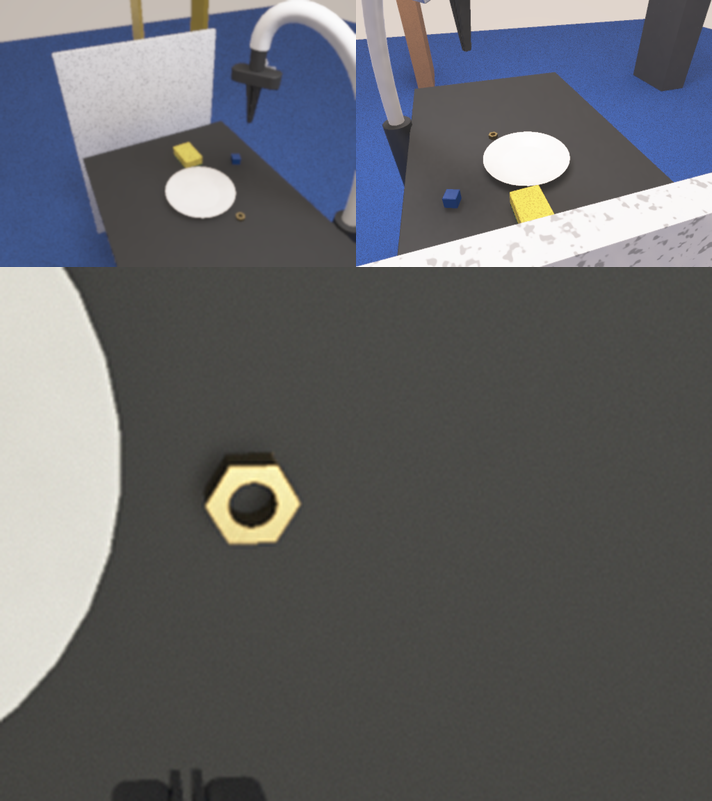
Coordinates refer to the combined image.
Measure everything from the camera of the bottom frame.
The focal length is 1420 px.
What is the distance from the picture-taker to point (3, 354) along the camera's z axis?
417mm

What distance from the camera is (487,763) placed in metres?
0.52

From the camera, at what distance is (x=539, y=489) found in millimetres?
483

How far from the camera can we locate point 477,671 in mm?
508

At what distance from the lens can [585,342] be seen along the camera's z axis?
465mm
